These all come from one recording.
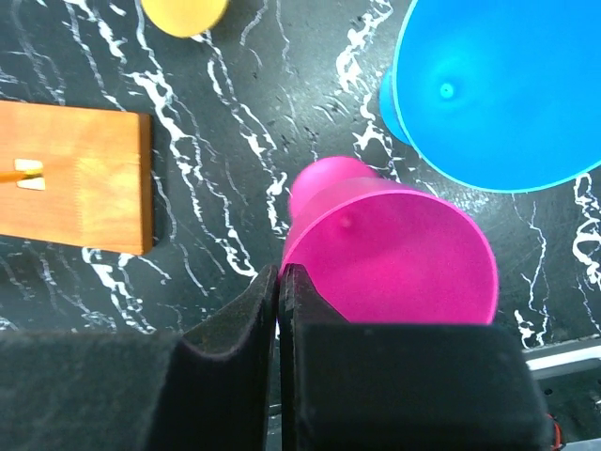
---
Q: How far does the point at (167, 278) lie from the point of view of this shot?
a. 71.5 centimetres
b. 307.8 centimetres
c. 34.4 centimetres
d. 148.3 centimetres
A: c
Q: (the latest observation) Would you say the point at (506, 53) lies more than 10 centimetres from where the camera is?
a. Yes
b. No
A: a
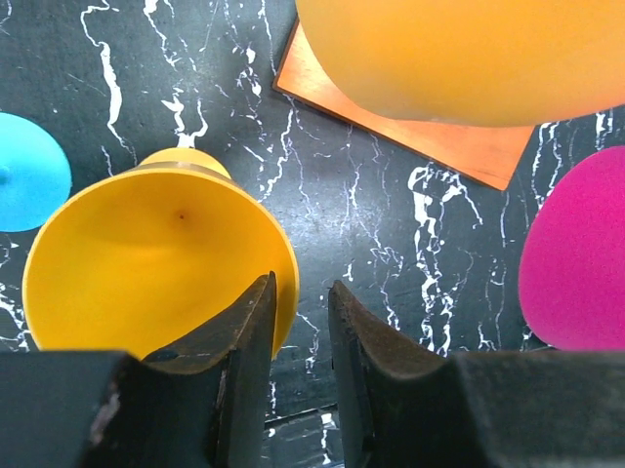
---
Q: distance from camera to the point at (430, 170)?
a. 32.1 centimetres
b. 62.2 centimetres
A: a
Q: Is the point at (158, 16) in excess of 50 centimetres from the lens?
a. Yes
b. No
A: b
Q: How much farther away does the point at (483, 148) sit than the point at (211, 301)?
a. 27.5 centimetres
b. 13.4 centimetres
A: b
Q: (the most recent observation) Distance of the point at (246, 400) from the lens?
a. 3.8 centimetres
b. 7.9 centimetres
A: b
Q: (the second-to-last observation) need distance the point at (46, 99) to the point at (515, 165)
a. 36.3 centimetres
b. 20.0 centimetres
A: a
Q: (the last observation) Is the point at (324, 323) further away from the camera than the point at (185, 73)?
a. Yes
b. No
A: a
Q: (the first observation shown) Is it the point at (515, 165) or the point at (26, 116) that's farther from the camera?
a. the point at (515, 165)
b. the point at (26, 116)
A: b
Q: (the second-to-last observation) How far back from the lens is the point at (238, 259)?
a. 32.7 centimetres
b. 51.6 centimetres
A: a
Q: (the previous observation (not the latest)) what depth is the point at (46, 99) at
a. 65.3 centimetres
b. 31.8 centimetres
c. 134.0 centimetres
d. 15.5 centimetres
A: b
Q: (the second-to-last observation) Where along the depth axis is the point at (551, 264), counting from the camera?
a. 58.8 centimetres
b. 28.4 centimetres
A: b
